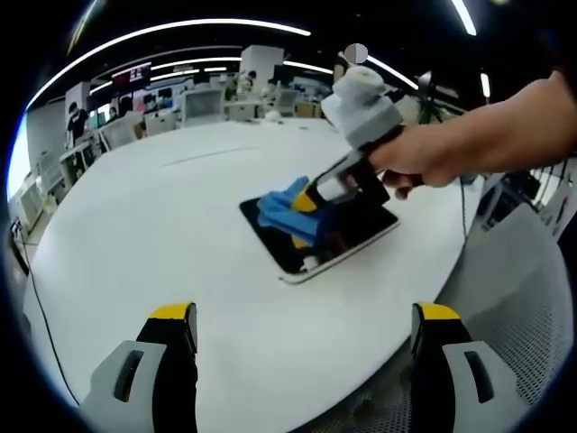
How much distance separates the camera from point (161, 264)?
0.610 ft

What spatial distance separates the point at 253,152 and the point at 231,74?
5919mm

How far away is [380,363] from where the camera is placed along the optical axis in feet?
0.42

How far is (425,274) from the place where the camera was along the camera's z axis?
21.6 cm

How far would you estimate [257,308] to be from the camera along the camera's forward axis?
167 mm

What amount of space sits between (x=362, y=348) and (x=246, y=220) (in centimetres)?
21.5

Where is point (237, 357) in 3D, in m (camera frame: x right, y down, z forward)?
(-0.051, 0.116, 0.126)

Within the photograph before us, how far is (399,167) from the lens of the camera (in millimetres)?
160

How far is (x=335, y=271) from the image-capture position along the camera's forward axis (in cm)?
21.4

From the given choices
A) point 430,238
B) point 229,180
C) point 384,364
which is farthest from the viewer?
point 229,180

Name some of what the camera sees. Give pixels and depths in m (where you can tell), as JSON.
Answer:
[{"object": "mirror", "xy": [320, 234]}, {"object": "white table", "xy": [153, 216], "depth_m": 0.251}]

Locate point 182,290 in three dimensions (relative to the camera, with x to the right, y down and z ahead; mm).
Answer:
(-123, 75, 167)

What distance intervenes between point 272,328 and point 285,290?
46mm

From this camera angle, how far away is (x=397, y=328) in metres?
0.16

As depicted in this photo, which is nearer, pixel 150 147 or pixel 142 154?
pixel 142 154

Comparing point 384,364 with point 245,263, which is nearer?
point 384,364

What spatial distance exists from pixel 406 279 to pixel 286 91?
3.30 metres

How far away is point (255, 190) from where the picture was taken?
1.110ft
